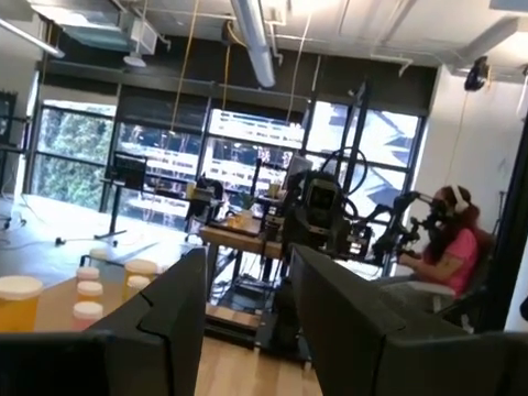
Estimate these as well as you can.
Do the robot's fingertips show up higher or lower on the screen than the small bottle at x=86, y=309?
higher
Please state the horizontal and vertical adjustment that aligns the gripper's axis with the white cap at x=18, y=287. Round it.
left by 8 in, down by 6 in
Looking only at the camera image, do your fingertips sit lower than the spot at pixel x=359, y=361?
no
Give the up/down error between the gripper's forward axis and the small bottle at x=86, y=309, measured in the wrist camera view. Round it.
down by 6 in
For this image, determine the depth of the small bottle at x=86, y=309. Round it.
roughly 13 in
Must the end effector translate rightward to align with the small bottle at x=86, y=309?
no
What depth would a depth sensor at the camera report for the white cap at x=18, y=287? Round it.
roughly 14 in
